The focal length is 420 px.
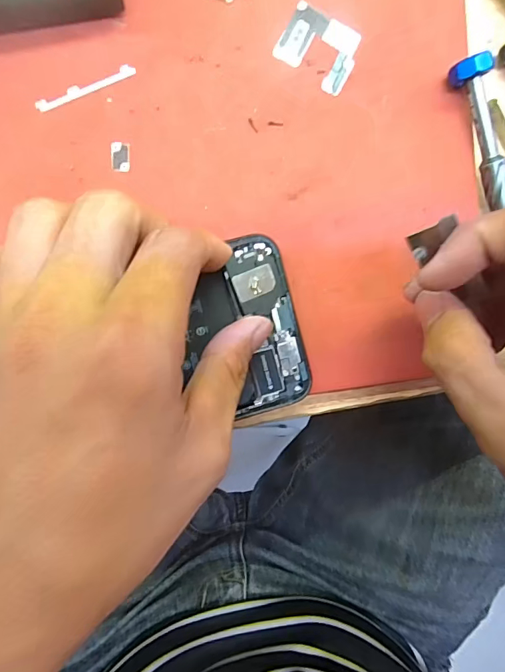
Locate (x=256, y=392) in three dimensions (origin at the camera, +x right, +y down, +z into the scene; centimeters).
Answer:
(0.2, 2.5, 18.9)

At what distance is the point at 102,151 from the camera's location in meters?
0.179

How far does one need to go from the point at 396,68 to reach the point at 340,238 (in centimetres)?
7.9

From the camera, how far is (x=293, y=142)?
187 millimetres

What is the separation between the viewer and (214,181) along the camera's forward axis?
185 mm

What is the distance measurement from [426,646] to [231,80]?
42.8cm

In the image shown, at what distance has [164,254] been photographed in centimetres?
12.3

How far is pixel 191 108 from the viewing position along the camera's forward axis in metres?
0.182

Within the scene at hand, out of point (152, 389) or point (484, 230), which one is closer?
point (152, 389)

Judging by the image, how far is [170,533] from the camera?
0.123m

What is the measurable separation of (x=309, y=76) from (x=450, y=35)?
0.220 feet

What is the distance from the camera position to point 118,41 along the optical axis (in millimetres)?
176

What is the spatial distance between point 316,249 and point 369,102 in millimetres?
70

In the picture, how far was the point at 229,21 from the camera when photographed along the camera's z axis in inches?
7.08

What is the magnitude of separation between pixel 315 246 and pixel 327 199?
0.022m

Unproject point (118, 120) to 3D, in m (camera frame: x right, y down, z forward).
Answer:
(-0.057, -0.091, 0.179)

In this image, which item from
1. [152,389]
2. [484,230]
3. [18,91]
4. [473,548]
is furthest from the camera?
[473,548]

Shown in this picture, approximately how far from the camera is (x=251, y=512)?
0.424 meters

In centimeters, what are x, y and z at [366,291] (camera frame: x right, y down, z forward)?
(5.3, -2.1, 19.6)

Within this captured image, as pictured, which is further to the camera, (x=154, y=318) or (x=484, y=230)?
(x=484, y=230)

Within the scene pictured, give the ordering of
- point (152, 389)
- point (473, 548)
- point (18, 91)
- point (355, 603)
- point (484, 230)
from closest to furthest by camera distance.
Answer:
point (152, 389)
point (484, 230)
point (18, 91)
point (473, 548)
point (355, 603)

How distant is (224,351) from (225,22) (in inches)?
5.59
